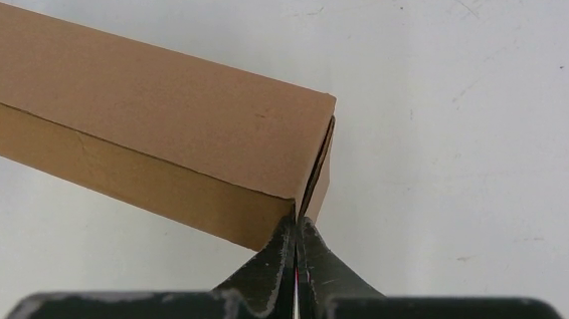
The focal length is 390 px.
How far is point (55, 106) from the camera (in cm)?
15.7
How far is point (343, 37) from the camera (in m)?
0.35
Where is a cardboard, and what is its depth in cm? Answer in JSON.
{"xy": [208, 144], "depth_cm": 15.0}
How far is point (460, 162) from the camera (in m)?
0.33
